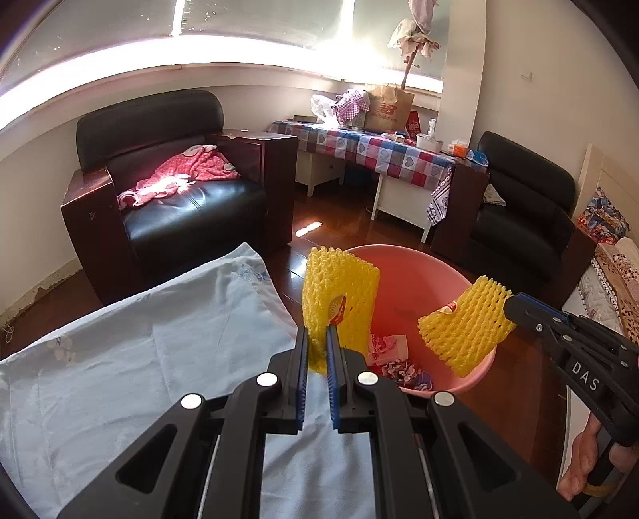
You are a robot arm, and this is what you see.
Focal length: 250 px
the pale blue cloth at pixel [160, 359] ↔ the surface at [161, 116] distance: 1192 mm
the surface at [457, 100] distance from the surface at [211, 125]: 1594 mm
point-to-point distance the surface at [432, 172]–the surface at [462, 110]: 729 mm
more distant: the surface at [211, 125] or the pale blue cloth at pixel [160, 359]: the surface at [211, 125]
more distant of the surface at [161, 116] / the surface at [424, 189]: the surface at [424, 189]
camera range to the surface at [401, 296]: 370 mm
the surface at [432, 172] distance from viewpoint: 1109 mm
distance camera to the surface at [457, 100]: 1192 mm
